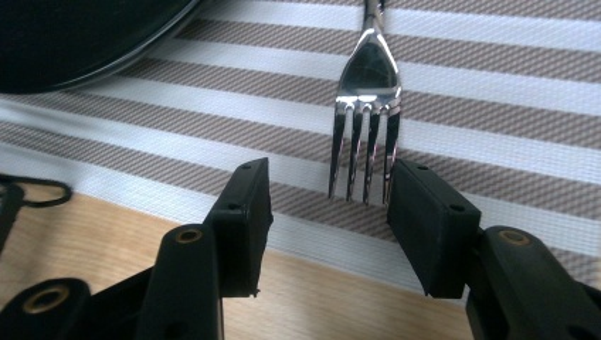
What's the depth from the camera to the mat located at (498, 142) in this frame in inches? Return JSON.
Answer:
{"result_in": 4.2}
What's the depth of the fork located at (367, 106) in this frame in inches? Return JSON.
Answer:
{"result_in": 4.4}
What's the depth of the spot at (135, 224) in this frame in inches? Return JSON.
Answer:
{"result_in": 5.3}
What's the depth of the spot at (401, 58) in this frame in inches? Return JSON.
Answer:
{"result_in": 4.7}
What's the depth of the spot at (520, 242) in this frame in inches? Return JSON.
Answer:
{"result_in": 2.5}
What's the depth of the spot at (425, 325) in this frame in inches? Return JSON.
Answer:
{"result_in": 4.0}
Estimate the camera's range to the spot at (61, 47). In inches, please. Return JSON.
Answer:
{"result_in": 5.8}
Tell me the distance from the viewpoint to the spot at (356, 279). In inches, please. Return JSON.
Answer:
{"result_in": 4.3}
